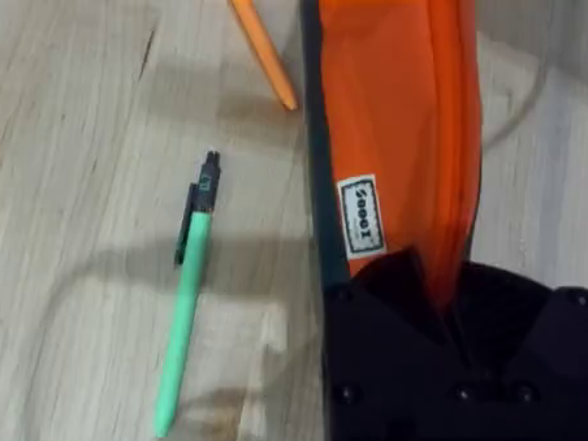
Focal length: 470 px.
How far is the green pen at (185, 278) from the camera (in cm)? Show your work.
True size ≈ 14.7 cm
Edge pixels: (158, 436), (208, 152)
Apparent size = √((208 - 158)² + (436 - 152)²) = 288 px
Distance from the camera = focal length · true size / apparent size = 470 · 14.7 / 288 = 24.0 cm
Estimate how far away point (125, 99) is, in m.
0.259
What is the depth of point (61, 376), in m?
0.236
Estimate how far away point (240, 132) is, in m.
0.263
